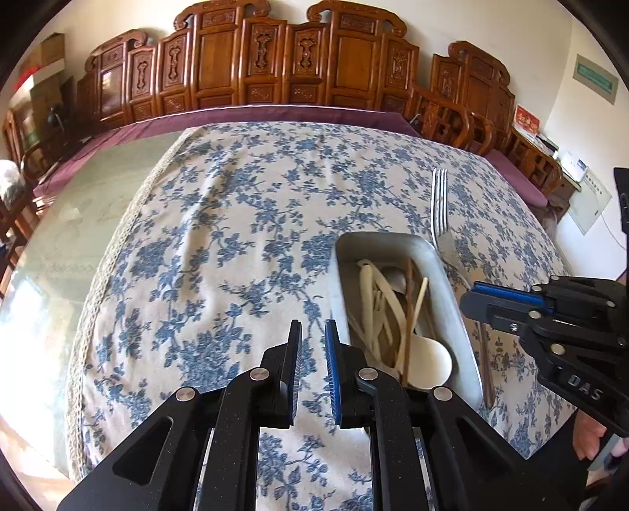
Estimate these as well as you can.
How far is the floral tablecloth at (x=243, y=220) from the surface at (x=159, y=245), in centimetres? 12.7 centimetres
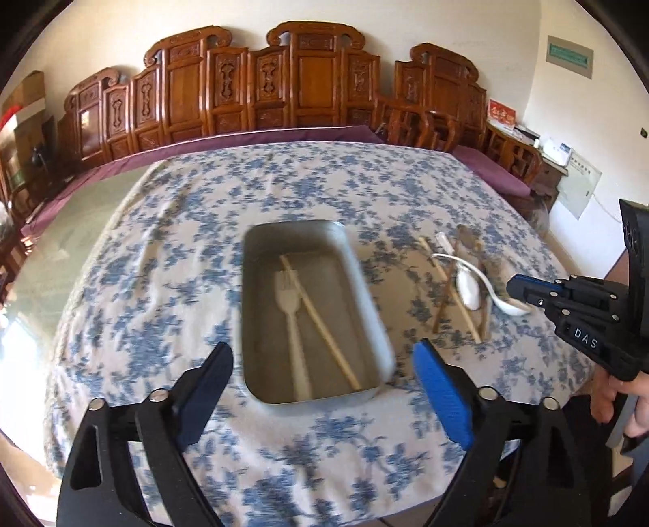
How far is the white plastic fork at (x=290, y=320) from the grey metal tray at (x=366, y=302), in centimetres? 8.5 centimetres
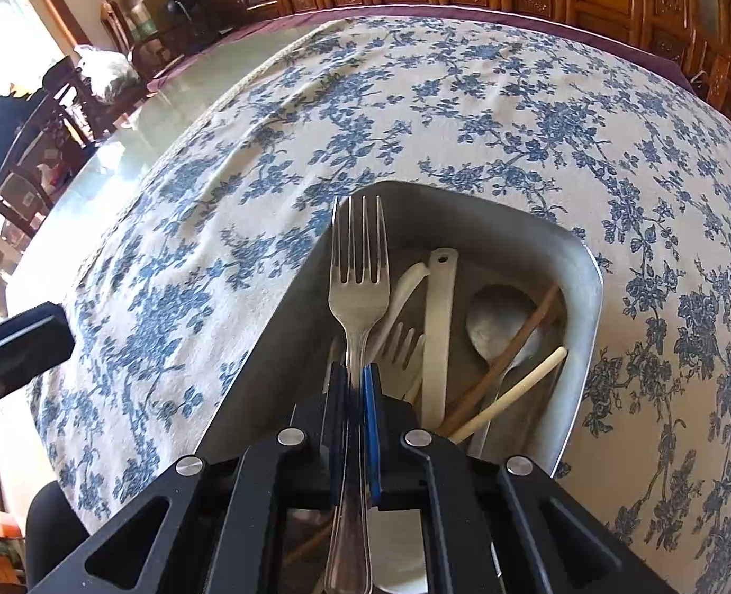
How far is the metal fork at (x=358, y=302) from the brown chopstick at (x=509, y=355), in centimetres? 7.7 centimetres
